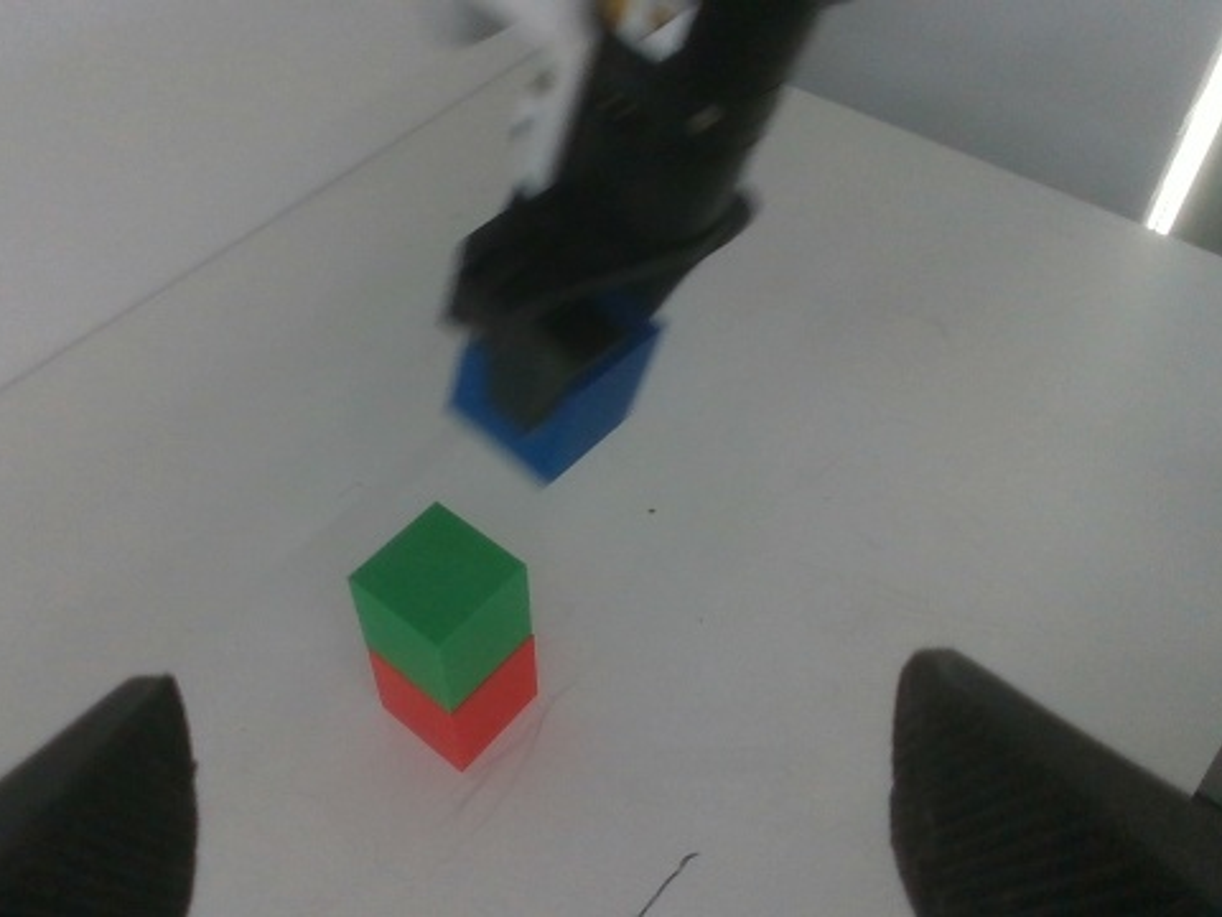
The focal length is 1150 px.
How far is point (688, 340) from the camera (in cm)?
69.3
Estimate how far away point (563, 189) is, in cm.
31.8
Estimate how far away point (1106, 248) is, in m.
0.707
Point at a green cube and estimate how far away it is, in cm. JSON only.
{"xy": [439, 589], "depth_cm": 44.6}
